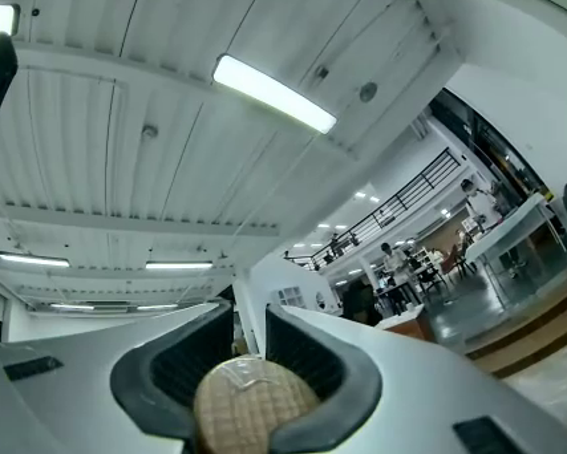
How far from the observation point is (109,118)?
1.103 meters

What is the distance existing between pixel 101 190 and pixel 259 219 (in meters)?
2.381

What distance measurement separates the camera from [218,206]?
266.4 cm

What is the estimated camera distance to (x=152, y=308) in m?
4.748

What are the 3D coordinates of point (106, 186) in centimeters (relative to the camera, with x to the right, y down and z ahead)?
(-187.6, -40.2, 160.9)

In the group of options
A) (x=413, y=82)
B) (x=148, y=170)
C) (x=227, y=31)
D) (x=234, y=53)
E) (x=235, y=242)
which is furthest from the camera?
(x=235, y=242)

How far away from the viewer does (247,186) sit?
2.548 meters

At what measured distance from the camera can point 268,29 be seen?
3.542 feet

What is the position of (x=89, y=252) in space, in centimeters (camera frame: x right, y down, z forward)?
(-314.1, 52.3, 238.4)

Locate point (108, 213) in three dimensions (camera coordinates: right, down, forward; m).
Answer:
(-2.145, -0.127, 1.899)

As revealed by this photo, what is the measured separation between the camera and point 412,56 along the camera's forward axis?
1654 mm

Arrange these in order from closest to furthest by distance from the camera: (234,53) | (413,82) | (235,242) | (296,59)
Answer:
(234,53), (296,59), (413,82), (235,242)

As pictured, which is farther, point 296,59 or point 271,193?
point 271,193

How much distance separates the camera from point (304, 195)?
3.265 m

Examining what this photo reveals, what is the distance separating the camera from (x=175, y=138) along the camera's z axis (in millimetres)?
1558

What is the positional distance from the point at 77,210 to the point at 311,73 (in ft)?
9.891

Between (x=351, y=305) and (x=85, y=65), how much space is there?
171.33 inches

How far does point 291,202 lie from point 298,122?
1574 mm

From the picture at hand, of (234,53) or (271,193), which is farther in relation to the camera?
(271,193)

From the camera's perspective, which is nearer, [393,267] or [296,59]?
[296,59]

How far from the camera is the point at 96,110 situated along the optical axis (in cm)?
99.4

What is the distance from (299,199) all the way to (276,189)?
0.603m

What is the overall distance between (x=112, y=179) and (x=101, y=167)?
18.9cm
